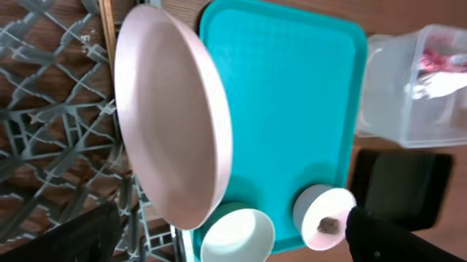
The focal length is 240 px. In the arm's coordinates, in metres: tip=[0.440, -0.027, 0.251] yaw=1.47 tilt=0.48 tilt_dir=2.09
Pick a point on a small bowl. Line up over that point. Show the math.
Small bowl: pixel (237, 230)
Going straight down, the gripper lands at: (177, 144)
Error right in the picture ≈ 0.116 m
Error up in the picture ≈ -0.189 m
Picture right, in the arm's axes = (cos(yaw), sin(yaw)) = (cos(1.47), sin(1.47)) = (0.101, 0.995)
Picture up, in the arm's axes = (-sin(yaw), cos(yaw)) = (-0.995, 0.101)
Move = error right × picture right + error up × picture up = 0.116 × (0.101, 0.995) + (-0.189) × (-0.995, 0.101) = (0.200, 0.096) m
New position = tip + move = (0.440, -0.027) + (0.200, 0.096) = (0.640, 0.069) m
Length of the move = √(0.200² + 0.096²) = 0.222 m
Lined up already (within 0.02 m)? 0.222 ≥ 0.02, so no
